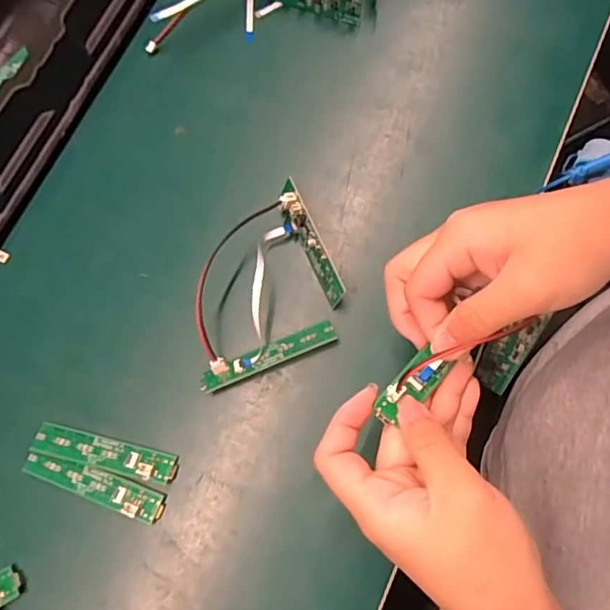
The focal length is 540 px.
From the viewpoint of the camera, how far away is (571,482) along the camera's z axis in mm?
289

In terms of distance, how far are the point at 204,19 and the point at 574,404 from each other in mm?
358

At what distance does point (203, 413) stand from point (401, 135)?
220mm

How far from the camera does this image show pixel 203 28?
1.309 feet

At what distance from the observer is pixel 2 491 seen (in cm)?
32.9

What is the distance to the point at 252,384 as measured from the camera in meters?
0.328

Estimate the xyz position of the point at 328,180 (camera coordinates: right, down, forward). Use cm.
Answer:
(1.7, -8.1, 36.1)

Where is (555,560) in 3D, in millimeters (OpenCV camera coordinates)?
(145, 148, 291)

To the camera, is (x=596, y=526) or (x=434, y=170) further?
(x=434, y=170)

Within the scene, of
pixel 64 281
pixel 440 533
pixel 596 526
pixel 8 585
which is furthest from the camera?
pixel 64 281

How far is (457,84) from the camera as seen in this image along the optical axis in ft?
1.204

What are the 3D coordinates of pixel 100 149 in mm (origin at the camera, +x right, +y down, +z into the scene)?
(-136, -104, 388)

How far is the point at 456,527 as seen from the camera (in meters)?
0.210

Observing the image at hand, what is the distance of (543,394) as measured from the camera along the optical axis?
31.6cm

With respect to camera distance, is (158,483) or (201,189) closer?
(158,483)

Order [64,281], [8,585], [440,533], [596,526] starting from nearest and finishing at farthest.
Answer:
[440,533] → [596,526] → [8,585] → [64,281]

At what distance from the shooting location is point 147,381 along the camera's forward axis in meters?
0.338

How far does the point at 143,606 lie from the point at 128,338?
15.4 cm

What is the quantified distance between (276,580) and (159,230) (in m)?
0.226

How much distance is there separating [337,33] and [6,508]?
372 millimetres

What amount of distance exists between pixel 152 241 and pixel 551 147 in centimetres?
26.7

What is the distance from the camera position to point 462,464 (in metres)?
0.222
